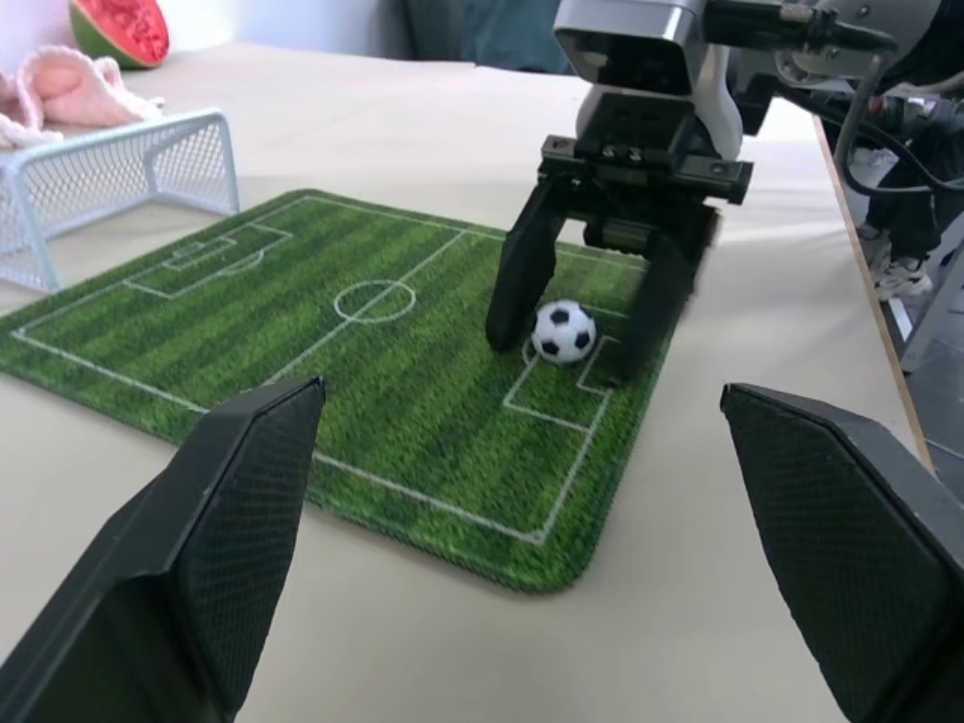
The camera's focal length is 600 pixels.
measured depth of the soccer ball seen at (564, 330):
8.6 inches.
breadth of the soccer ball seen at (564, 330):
0.9 inches.
